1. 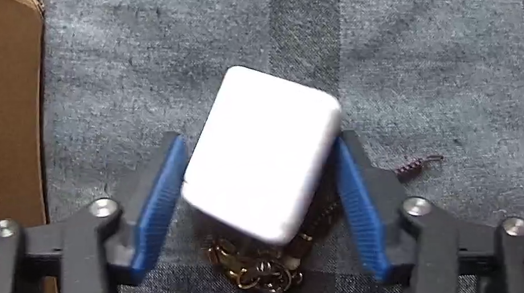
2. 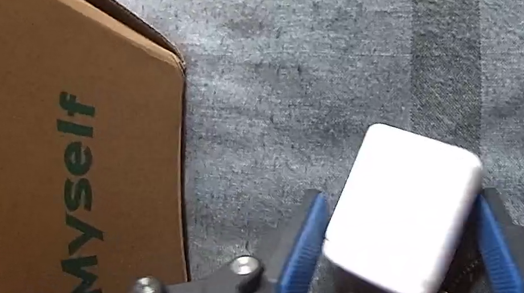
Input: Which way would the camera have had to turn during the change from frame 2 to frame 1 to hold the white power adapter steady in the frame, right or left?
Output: left
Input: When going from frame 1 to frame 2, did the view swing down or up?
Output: up
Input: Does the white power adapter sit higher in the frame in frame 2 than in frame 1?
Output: no
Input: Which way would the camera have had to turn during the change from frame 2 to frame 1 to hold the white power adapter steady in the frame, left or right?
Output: left
